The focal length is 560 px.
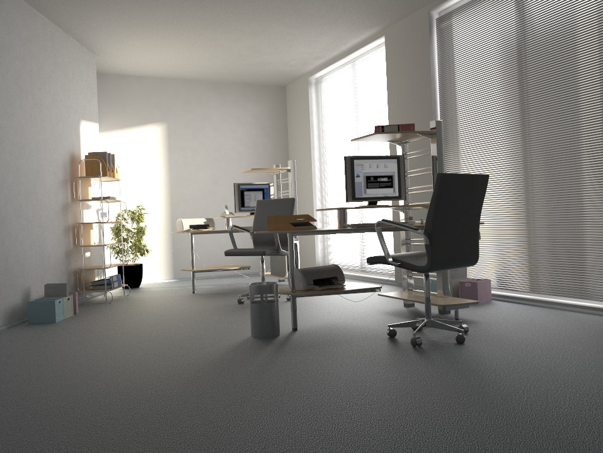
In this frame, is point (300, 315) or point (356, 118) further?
point (356, 118)

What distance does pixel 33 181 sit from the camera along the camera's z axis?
17.4ft

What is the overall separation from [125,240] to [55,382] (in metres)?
4.55

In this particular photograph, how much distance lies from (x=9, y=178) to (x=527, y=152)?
452cm

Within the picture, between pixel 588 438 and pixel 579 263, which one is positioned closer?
pixel 588 438

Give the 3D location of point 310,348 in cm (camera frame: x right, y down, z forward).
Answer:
(6, 76, 350)

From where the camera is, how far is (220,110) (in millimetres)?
8564

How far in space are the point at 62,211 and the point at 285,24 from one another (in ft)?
10.3

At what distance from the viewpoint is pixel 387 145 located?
6886mm

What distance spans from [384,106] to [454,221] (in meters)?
3.61

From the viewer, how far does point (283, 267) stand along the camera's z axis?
6752 millimetres

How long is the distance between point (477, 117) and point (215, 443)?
4262 millimetres

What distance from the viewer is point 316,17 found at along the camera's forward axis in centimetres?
602

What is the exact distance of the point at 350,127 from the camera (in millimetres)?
7480

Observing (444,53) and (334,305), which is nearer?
(334,305)

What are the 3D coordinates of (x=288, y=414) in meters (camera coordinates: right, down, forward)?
(-0.05, 0.78, 2.33)

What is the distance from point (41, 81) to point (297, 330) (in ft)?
12.1

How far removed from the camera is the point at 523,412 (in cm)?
223

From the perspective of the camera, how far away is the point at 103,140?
25.6 feet

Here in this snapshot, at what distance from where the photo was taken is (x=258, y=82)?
8705mm

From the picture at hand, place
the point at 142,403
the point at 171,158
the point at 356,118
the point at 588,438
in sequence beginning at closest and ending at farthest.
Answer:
the point at 588,438
the point at 142,403
the point at 356,118
the point at 171,158

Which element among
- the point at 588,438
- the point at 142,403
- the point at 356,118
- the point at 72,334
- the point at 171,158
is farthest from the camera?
the point at 171,158

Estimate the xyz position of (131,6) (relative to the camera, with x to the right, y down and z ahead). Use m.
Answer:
(-1.69, -2.18, 5.51)
